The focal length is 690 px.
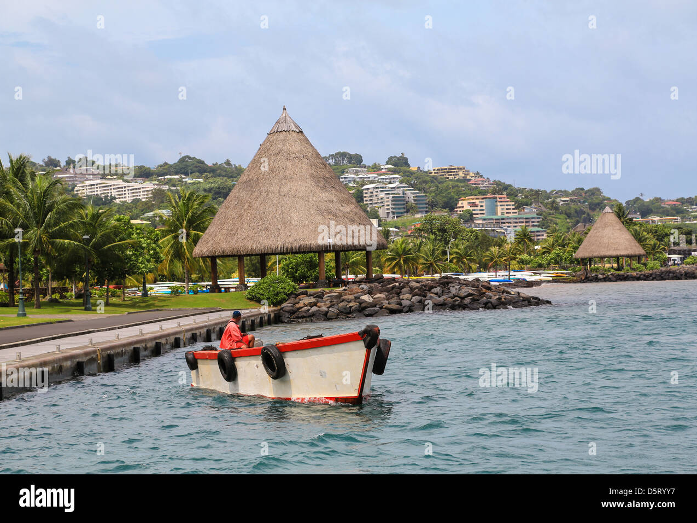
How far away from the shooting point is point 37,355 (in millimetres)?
20529

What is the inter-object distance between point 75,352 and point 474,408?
488 inches

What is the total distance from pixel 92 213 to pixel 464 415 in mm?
42501

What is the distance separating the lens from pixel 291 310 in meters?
45.1

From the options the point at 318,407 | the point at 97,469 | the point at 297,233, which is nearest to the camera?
the point at 97,469

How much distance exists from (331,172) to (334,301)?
1422cm

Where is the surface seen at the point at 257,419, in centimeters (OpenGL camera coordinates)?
(-208, -361, -1581)

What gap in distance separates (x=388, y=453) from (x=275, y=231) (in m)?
37.0

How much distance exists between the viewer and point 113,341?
979 inches

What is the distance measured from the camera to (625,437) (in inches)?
524

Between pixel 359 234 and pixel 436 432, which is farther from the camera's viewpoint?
pixel 359 234

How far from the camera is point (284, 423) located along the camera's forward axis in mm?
15193

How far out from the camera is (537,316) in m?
43.0

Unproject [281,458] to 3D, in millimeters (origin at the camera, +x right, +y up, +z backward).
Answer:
(-1211, -3579, -12537)

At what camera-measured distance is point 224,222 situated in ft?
171

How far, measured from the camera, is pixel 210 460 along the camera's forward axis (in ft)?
41.2

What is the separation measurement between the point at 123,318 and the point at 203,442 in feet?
83.4

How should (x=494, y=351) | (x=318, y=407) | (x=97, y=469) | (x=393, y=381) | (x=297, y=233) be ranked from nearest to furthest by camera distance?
(x=97, y=469) → (x=318, y=407) → (x=393, y=381) → (x=494, y=351) → (x=297, y=233)

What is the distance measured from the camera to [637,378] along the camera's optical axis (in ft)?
66.3

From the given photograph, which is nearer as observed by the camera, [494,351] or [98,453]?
[98,453]

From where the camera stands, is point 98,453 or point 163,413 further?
point 163,413

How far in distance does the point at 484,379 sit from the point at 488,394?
243 cm

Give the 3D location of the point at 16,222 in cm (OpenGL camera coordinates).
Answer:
(-2093, 243, -4343)
